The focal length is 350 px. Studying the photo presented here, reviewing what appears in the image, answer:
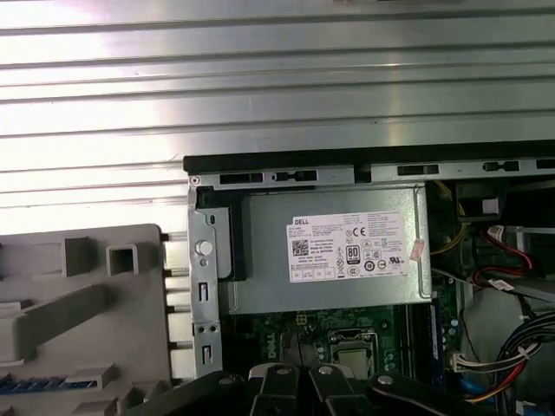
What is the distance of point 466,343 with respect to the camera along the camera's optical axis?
0.37 metres

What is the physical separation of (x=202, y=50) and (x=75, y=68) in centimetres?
14.3

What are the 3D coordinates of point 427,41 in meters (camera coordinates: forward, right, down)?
(0.389, 0.173, -0.196)

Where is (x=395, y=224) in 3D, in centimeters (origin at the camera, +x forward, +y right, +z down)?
(22.5, 7.8, 0.7)

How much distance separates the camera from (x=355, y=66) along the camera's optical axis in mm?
387

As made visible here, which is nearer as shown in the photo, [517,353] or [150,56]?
[517,353]

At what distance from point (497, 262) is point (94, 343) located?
16.60 inches

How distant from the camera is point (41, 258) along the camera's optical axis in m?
0.37

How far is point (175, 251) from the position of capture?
1.235 feet

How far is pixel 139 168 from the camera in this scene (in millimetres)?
378

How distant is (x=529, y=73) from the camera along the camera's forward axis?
0.39 metres

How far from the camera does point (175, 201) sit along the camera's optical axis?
37.8 cm

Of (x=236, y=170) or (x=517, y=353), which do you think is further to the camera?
(x=517, y=353)

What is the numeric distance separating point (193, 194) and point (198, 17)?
0.27 meters

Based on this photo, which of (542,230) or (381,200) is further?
(542,230)

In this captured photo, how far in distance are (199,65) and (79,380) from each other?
35.5 cm

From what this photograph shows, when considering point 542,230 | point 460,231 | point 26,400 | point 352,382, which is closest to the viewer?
point 352,382

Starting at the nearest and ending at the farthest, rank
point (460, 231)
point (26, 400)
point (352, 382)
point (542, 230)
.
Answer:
point (352, 382) < point (542, 230) < point (460, 231) < point (26, 400)

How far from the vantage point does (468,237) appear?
34.5 centimetres

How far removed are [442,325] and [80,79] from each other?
478mm

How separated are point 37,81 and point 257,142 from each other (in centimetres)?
25.5

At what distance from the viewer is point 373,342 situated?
0.36m

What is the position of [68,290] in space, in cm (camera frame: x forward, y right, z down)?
(36.5, -22.2, 8.4)
